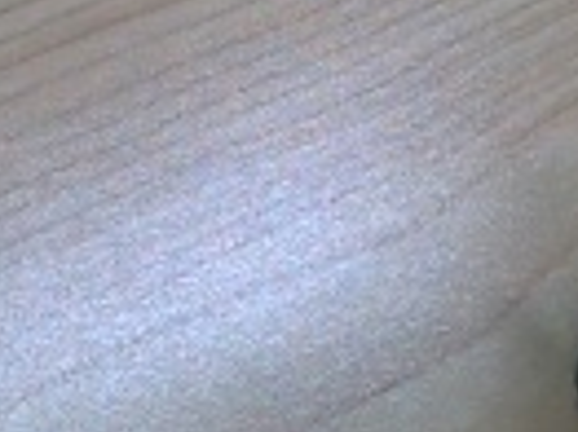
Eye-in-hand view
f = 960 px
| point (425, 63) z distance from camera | 4.7 in. |
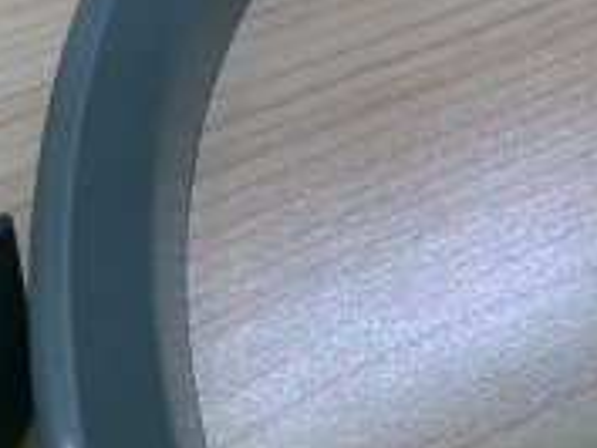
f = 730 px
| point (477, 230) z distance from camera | 4.0 in. |
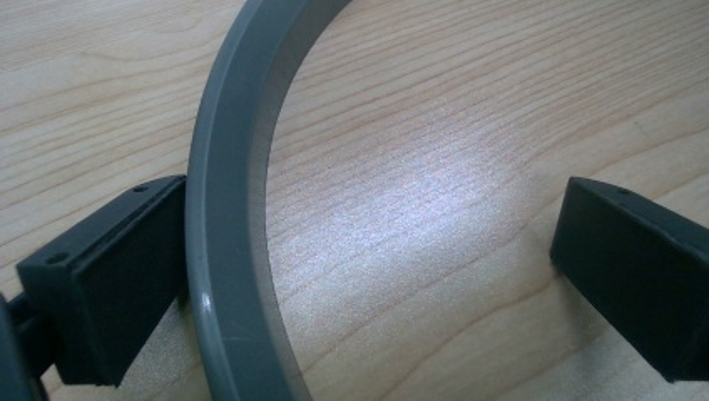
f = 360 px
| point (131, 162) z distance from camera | 4.1 in. |
